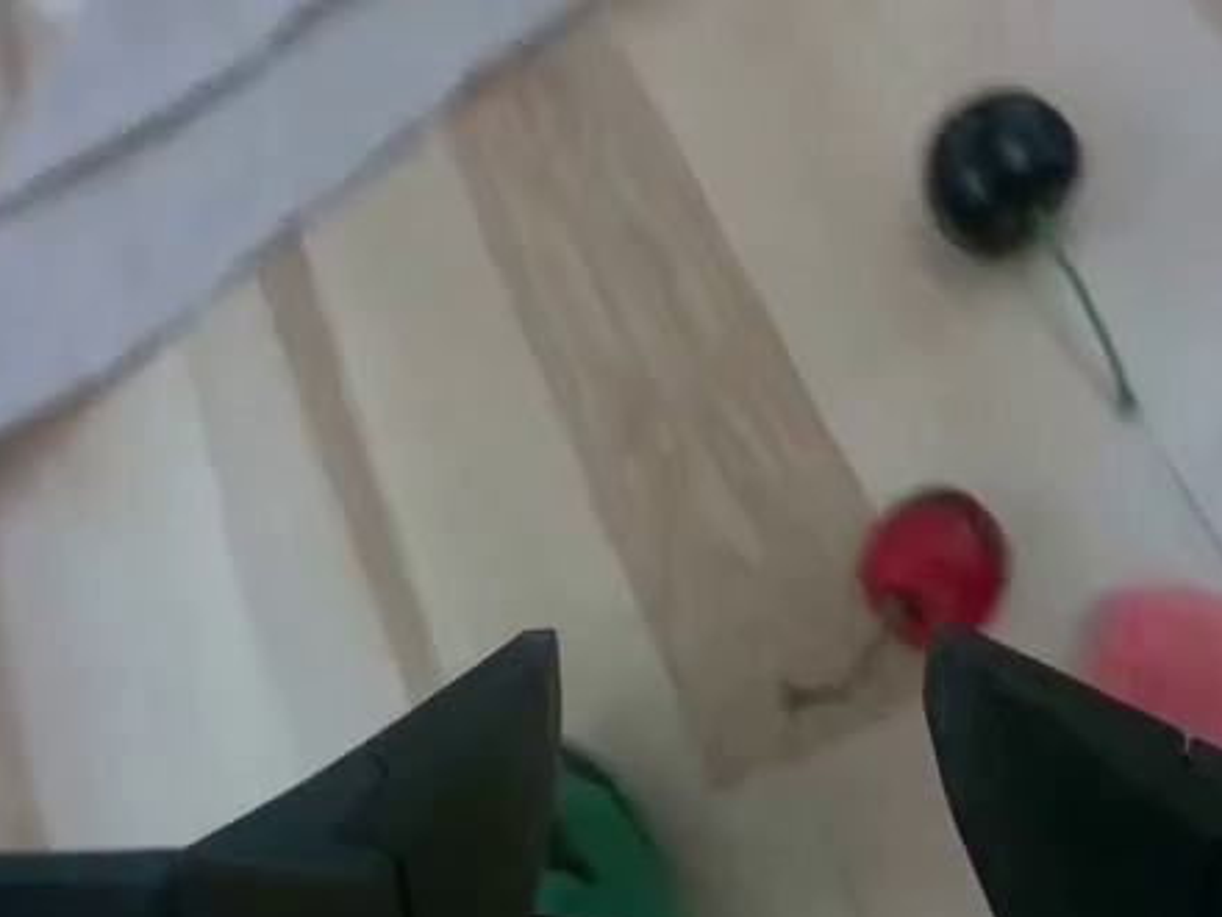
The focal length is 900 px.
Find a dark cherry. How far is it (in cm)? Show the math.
Location: (1003, 157)
Edges: (942, 126), (1055, 216)
Span in pixels = √((1055 - 942)² + (216 - 126)²) = 144 px
Actual span ≈ 2.3 cm
Distance = focal length × actual span / span in pixels = 900 × 2.3 / 144 = 14.4 cm
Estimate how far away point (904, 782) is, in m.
0.145
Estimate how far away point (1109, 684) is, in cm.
12.6
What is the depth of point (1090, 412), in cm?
14.5
